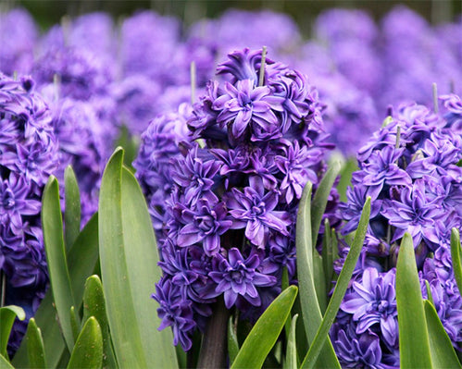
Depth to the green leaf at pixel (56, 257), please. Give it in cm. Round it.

49cm

